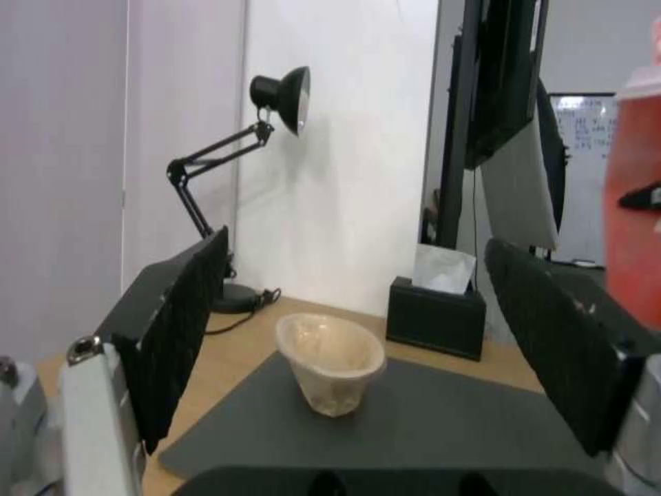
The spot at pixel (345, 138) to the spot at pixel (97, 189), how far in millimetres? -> 738 mm
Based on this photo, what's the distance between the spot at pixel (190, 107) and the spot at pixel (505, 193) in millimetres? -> 1649 mm
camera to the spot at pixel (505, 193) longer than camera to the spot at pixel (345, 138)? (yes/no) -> Yes
